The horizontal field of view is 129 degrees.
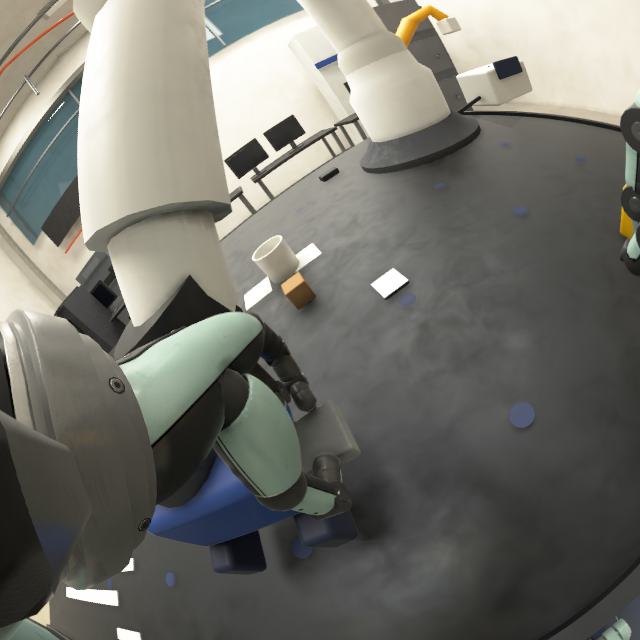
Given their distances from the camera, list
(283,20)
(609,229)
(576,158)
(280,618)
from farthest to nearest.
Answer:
1. (283,20)
2. (576,158)
3. (609,229)
4. (280,618)

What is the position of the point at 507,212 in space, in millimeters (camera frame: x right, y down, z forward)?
(367, -210, 443)

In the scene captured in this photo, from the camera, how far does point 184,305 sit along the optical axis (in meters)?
0.182

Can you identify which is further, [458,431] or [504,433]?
[458,431]

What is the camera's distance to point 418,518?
236mm

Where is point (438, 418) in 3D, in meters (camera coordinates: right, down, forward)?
(0.140, 0.116, 0.302)

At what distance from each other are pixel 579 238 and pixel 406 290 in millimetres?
328

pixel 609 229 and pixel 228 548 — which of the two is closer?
pixel 228 548

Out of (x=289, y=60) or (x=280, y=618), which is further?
(x=289, y=60)

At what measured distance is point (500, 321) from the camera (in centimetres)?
33.0

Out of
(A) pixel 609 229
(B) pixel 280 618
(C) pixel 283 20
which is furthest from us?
(C) pixel 283 20

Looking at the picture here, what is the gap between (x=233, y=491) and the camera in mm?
162

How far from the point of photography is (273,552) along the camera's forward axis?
0.281 meters

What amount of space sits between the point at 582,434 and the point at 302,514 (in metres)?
0.291

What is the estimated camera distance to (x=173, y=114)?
15.1 cm

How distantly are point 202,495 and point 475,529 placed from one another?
25.3cm

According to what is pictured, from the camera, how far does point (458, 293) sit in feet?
1.315

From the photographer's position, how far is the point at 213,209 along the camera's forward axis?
0.213m

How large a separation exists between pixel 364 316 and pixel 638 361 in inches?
16.90

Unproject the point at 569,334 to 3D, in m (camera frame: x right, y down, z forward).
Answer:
(0.309, 0.018, 0.256)

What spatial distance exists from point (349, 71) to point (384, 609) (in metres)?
1.264

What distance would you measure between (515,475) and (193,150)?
16.03 inches

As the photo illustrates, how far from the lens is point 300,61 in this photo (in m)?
3.169
